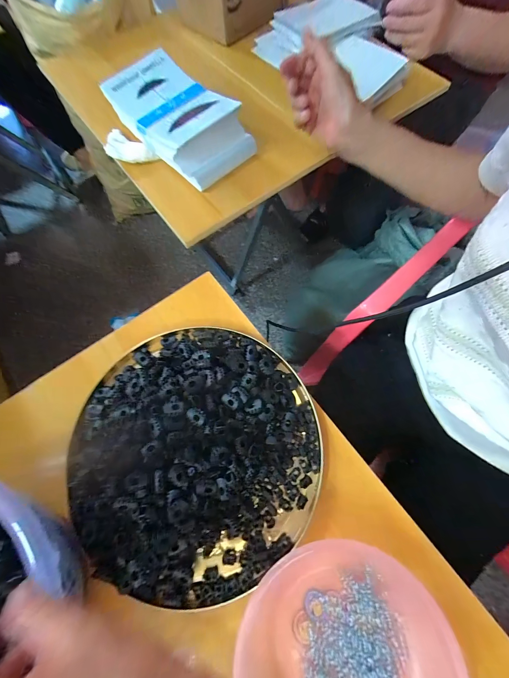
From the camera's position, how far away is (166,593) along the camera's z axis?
254 mm

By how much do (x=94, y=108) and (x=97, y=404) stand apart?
60.7 cm

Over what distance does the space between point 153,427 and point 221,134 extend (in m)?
0.403

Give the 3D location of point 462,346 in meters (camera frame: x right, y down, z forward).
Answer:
(0.214, 0.007, 0.259)

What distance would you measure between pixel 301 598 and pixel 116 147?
0.661 m

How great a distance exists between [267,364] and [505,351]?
21.9 cm

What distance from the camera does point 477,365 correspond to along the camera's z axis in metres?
0.260

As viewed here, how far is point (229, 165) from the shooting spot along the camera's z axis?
39.7 cm

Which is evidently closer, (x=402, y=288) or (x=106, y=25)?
(x=402, y=288)

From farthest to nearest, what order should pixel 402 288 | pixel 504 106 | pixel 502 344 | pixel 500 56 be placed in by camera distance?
pixel 504 106 → pixel 500 56 → pixel 402 288 → pixel 502 344

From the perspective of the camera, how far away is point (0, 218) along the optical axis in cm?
107.5

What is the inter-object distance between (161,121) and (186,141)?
64 millimetres

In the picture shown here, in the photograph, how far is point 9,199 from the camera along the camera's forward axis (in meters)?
1.108

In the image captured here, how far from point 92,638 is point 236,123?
21.26 inches

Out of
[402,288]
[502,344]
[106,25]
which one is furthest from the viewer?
[106,25]

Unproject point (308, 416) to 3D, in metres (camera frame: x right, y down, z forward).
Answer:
(0.068, 0.097, 0.315)

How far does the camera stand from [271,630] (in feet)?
0.819

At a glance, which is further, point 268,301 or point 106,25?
point 268,301

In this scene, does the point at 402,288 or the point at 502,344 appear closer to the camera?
the point at 502,344

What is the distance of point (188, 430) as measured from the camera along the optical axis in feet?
0.903

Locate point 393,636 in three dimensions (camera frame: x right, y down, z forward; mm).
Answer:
(132, 283, 240)

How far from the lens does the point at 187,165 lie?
1.197 feet

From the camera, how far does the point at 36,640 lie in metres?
0.131
